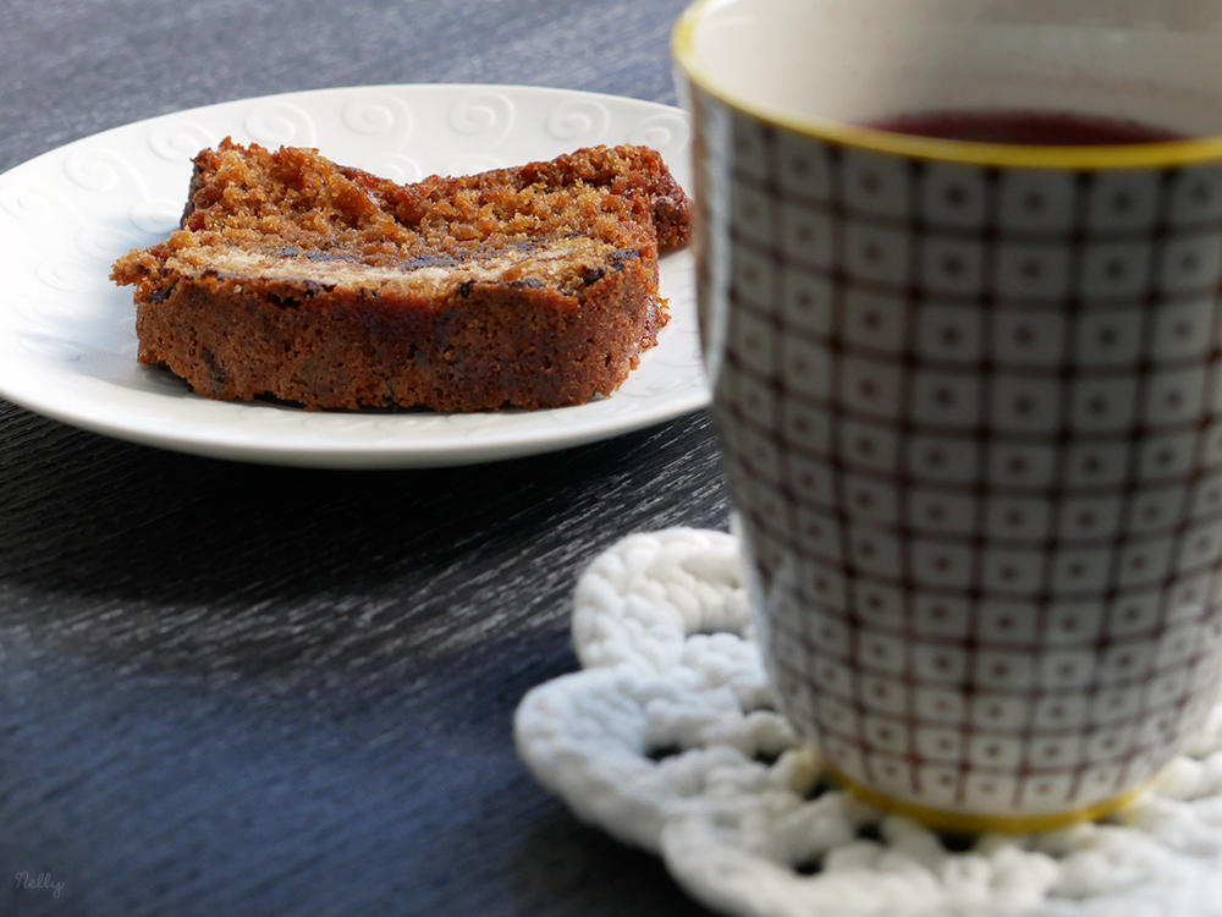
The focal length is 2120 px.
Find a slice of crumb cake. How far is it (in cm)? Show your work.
Pixel: (411, 283)
Edge pixels: (113, 278), (684, 239)
Size in the image = √((684 − 113)² + (278 − 239)²) = 572 px
Real size ≈ 10.0 cm
Distance from the camera = focal length × real size ÷ size in the image = 2120 × 10.0 ÷ 572 = 37.1 cm
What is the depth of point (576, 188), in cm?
41.1
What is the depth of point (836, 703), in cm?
25.4
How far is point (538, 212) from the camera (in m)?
0.403
